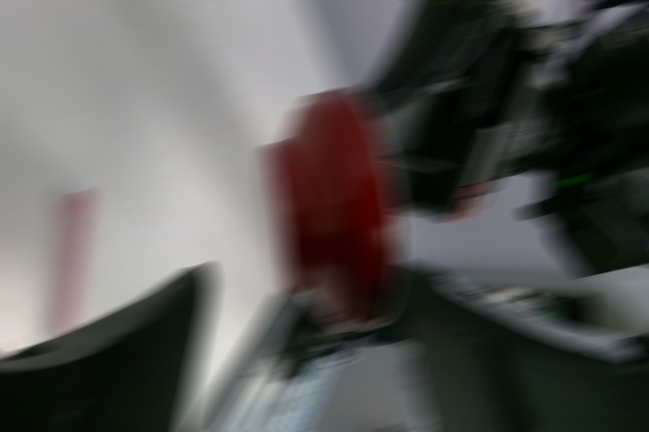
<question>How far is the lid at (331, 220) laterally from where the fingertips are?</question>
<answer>0.8 cm right</answer>
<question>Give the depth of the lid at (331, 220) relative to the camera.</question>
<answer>about 12.6 cm</answer>
